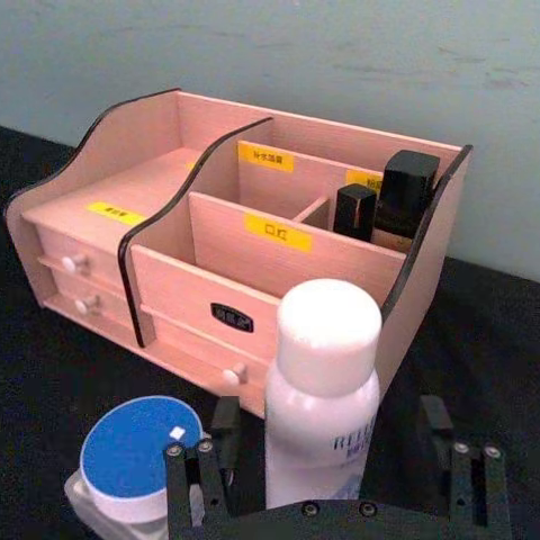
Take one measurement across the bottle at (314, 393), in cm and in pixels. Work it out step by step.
Real span ≈ 4.1 cm
Opposite edges: (265, 392), (378, 396)
Span in the image = √((378 − 265)² + (396 − 392)²) = 113 px
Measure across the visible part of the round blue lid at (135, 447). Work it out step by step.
Real span ≈ 5.0 cm
Opposite edges: (104, 492), (171, 398)
Span in the image = √((171 − 104)² + (492 − 398)²) = 115 px
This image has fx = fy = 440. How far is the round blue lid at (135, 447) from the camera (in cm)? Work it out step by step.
Distance = focal length × real span / span in the image = 440 × 5.0 / 115 = 19.1 cm
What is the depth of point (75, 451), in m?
0.26
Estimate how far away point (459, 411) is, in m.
0.29
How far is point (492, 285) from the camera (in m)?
0.41
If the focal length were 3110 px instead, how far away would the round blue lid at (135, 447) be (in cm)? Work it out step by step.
Distance = focal length × real span / span in the image = 3110 × 5.0 / 115 = 135.2 cm
